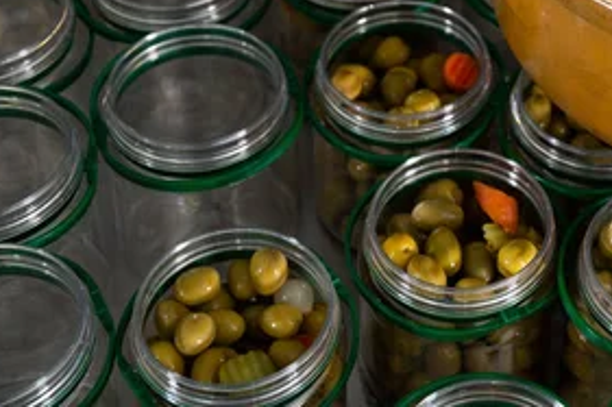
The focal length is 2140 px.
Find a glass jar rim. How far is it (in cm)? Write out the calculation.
Pixel: (207, 153)
Edge pixels: (96, 125), (297, 92)
Size in the image = sqrt((297 - 96)^2 + (125 - 92)^2) = 204 px
Real size: about 10.0 cm
Distance from the camera = focal length * real size / size in the image = 2140 * 10.0 / 204 = 104.9 cm
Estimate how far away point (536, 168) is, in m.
1.080
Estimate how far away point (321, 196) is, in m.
1.120
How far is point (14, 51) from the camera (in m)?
1.113
